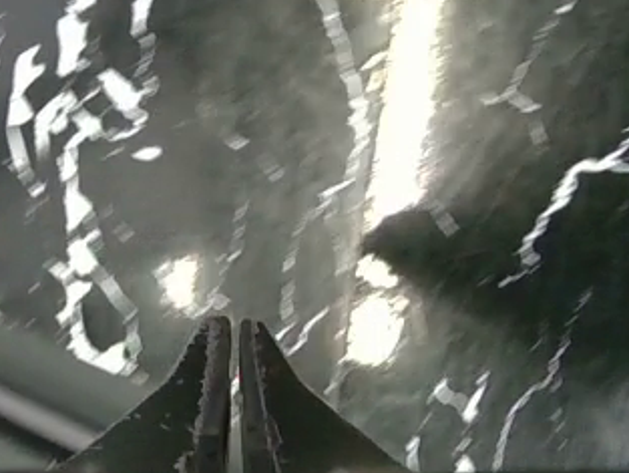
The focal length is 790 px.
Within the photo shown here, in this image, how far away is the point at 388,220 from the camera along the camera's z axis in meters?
0.169

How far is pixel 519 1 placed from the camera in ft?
0.481

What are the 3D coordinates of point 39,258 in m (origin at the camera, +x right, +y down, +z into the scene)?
(-0.080, 0.006, 0.222)

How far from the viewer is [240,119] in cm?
18.0

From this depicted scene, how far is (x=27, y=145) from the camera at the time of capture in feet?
0.701

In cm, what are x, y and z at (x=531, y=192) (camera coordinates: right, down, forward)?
(4.1, -0.8, 15.4)

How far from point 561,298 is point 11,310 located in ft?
0.527

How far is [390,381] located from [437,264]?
0.099ft

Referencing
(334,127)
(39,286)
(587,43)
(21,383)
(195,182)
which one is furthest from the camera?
(21,383)

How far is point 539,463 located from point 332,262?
60 millimetres

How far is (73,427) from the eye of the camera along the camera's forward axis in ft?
0.789

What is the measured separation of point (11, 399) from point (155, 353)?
0.074 m

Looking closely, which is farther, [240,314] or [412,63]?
[240,314]

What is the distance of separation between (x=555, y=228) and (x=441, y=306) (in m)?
0.029

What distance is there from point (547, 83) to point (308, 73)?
0.162 feet

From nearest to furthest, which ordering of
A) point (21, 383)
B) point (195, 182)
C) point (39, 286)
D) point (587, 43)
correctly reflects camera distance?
point (587, 43) → point (195, 182) → point (39, 286) → point (21, 383)

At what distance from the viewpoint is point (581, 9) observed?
14.3 cm

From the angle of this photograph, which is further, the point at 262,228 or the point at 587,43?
the point at 262,228

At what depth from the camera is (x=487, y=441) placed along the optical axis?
0.171 metres

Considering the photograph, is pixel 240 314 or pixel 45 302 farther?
pixel 45 302

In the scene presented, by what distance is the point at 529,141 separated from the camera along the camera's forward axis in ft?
0.499

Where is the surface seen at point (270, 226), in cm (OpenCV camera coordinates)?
(-1.1, -0.2, 18.3)

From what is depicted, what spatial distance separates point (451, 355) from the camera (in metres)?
0.170
